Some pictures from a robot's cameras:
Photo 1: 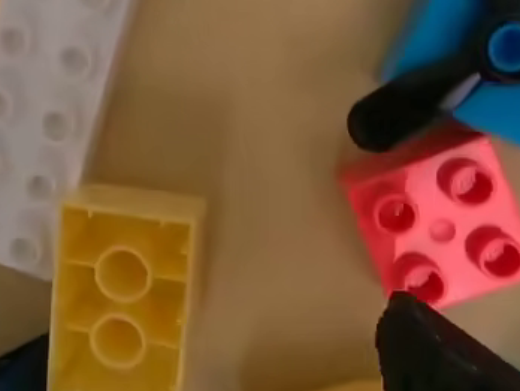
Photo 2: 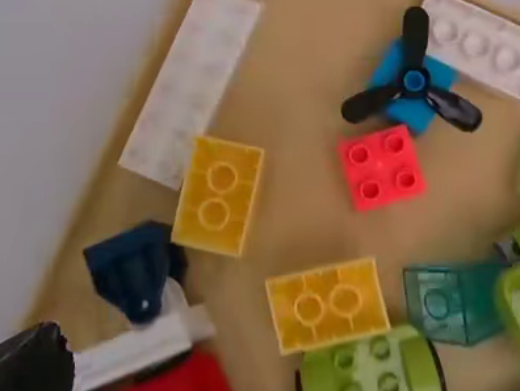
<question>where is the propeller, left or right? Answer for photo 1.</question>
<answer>right</answer>
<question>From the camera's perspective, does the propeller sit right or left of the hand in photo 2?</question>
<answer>right</answer>
